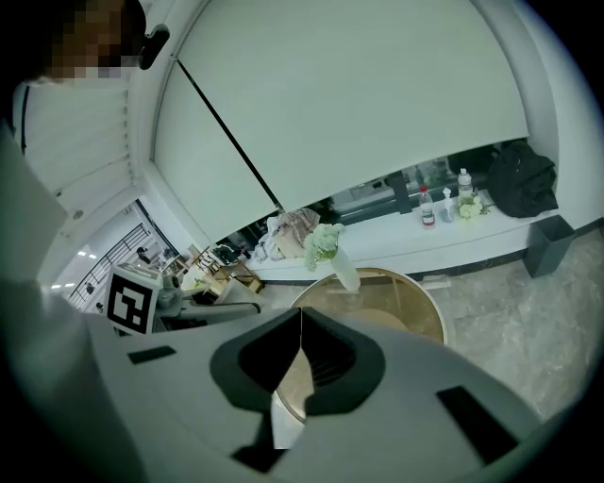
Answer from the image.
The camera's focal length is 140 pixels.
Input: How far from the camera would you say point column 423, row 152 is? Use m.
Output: About 0.490 metres.
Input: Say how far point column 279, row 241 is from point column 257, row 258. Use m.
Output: About 0.546 metres.
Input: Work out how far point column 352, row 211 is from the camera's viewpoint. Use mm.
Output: About 1078 millimetres.
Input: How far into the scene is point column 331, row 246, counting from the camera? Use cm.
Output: About 39.0 centimetres.
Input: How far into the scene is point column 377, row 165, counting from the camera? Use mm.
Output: About 639 millimetres.
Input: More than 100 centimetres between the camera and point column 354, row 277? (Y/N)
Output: N.
